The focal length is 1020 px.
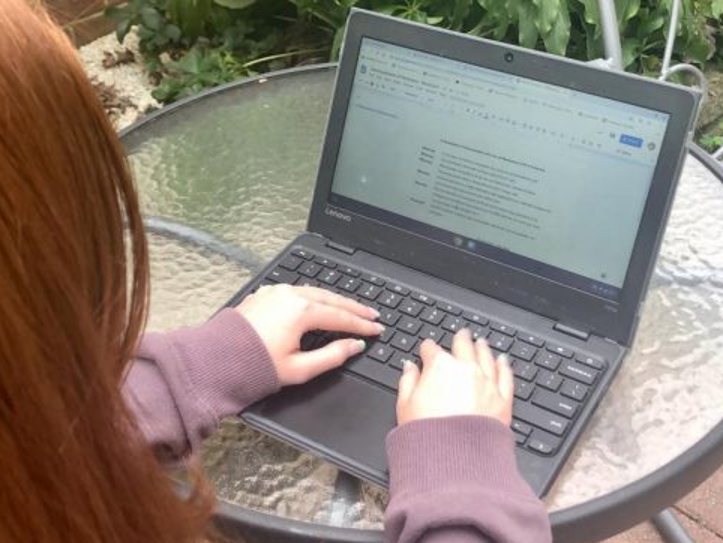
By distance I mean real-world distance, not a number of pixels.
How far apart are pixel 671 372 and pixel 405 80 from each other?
0.43 metres

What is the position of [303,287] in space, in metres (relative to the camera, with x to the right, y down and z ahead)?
(-0.06, 0.02, 1.10)

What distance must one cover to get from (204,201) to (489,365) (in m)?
0.58

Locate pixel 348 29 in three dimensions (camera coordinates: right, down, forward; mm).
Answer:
(-14, -275, 1138)

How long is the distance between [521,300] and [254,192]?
480mm

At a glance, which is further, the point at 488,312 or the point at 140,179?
the point at 140,179

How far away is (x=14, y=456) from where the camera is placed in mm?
602

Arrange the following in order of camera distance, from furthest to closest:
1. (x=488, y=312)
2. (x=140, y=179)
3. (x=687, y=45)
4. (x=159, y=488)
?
(x=687, y=45)
(x=140, y=179)
(x=488, y=312)
(x=159, y=488)

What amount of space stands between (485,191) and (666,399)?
0.94ft

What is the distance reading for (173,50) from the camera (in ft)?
9.39

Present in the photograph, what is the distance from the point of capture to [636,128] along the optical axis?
1012 millimetres

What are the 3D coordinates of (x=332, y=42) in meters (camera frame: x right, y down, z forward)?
(-0.08, -0.63, 2.78)

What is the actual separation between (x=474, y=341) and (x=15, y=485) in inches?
21.7

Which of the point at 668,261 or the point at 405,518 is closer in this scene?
the point at 405,518

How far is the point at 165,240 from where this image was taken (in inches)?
52.7

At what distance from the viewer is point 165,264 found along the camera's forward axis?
1300mm

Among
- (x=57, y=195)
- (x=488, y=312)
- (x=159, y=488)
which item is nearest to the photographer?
(x=57, y=195)

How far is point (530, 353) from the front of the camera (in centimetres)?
105

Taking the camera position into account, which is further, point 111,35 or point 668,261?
point 111,35

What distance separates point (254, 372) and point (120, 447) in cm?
32

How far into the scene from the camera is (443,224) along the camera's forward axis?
1145mm

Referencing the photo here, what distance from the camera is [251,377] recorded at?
0.99 meters

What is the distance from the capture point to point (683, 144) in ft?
3.26
